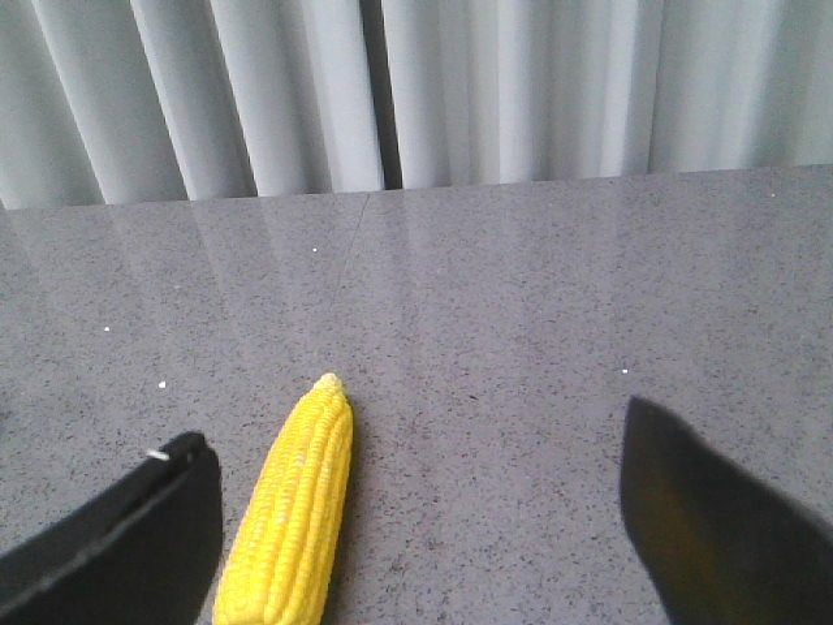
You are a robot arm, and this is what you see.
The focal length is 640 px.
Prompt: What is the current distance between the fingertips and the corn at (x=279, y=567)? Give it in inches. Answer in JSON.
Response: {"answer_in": 7.9}

